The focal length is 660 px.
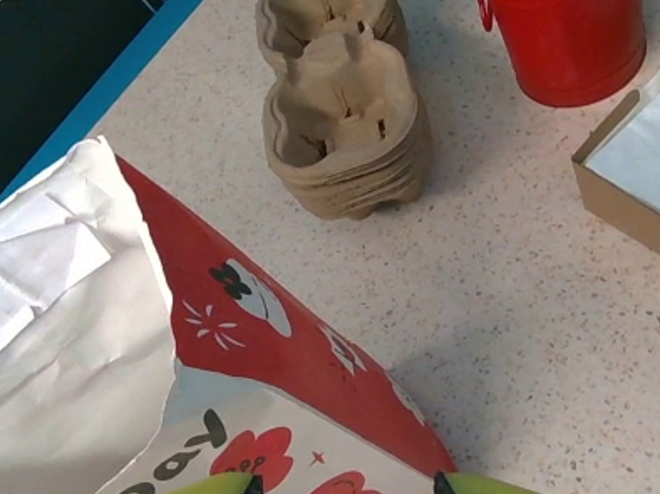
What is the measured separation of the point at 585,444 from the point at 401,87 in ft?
0.80

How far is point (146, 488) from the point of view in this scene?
0.567ft

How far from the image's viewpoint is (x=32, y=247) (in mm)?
264

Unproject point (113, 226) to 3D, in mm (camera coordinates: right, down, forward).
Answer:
(-89, -8, 271)

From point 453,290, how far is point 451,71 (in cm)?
19.7

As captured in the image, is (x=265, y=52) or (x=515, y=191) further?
(x=265, y=52)

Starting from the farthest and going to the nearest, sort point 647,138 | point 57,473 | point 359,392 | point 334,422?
1. point 647,138
2. point 57,473
3. point 359,392
4. point 334,422

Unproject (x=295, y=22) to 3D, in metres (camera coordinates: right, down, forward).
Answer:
(-0.027, -0.181, 0.532)

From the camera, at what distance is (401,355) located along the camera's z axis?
0.43 metres

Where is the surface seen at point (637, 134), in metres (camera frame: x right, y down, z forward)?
(0.177, -0.064, 0.374)

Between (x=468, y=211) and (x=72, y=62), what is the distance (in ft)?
1.79

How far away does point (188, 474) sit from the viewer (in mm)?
184

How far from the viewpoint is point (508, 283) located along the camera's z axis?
0.42 m

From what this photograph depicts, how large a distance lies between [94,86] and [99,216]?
1.944ft

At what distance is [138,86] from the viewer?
2.424 ft

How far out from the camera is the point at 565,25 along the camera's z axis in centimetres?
40.5

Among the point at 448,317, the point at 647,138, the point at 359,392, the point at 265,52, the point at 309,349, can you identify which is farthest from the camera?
the point at 265,52

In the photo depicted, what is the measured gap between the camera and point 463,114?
19.94 inches

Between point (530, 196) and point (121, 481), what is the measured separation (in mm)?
352

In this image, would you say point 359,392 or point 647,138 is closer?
point 359,392

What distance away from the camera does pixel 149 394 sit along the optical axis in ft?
1.12

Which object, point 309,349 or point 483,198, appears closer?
point 309,349

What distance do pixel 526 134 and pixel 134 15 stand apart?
54.1 centimetres
